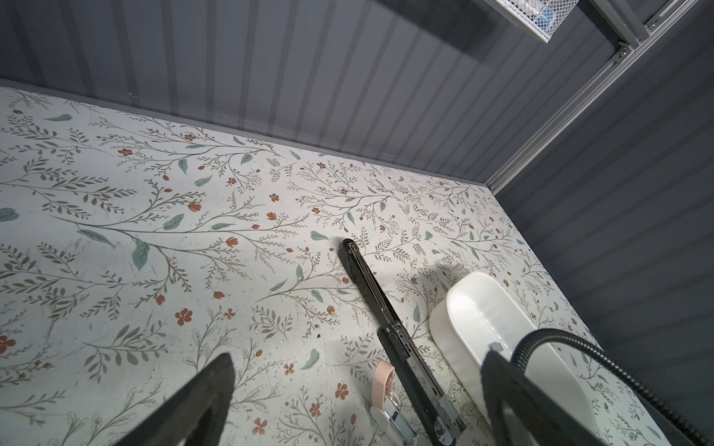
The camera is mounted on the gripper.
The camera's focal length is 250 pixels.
more distant: the surface at (158,16) or the surface at (138,93)	The surface at (138,93)
the surface at (204,188) distance to camera	38.6 centimetres
nearer item, the surface at (507,323) vs the surface at (133,168)	The surface at (133,168)
the surface at (469,226) depth estimate	65.5 centimetres
the surface at (447,233) distance to camera	59.0 centimetres
